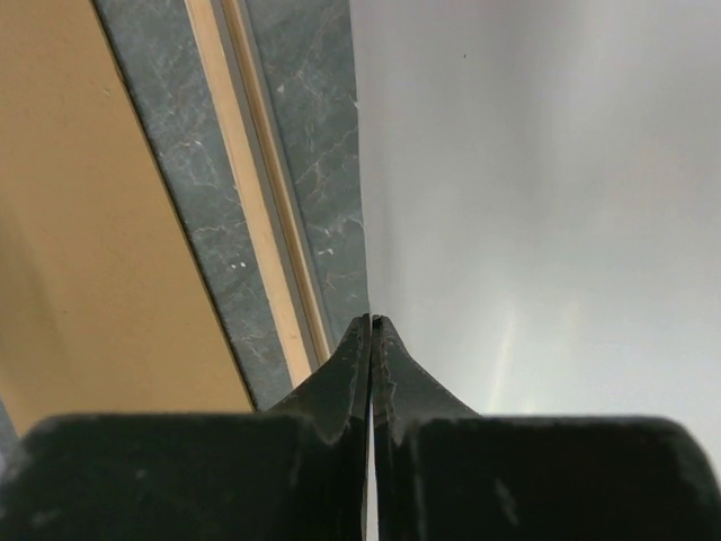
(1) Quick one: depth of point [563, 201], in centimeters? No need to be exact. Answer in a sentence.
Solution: In camera coordinates, point [563, 201] has a depth of 20 centimeters.
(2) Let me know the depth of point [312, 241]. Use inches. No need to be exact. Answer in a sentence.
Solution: The z-distance from the camera to point [312, 241] is 10 inches.
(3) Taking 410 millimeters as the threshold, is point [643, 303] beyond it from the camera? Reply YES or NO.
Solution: NO
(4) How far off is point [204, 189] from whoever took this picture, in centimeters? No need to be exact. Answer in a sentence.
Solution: Measured from the camera, point [204, 189] is 28 centimeters away.
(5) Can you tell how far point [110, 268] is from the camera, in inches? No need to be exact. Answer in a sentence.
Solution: Measured from the camera, point [110, 268] is 13 inches away.
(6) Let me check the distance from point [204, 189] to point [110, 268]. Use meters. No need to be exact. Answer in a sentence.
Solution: In the real scene, point [204, 189] and point [110, 268] are separated by 0.11 meters, point to point.
